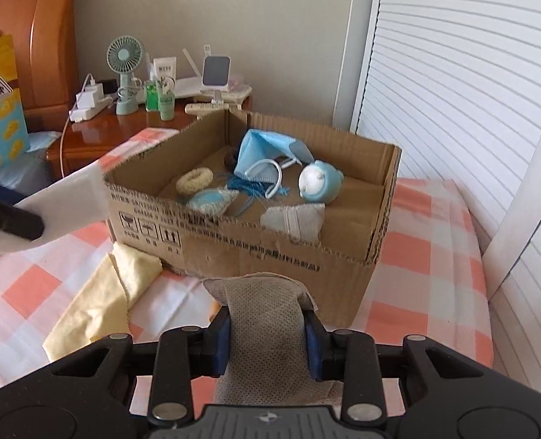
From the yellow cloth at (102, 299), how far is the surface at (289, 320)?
210 mm
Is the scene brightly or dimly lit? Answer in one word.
Brightly
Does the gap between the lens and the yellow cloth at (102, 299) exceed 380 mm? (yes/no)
no
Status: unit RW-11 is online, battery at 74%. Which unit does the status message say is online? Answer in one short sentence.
The unit that is online is RW-11.
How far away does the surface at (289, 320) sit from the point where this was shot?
123 mm
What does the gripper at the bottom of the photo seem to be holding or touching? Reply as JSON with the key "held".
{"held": "greyish-beige fabric-like item"}
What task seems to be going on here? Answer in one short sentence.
Soft items seem to be being moved into or out of an open cardboard box on a table.
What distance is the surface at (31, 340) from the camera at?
220 mm
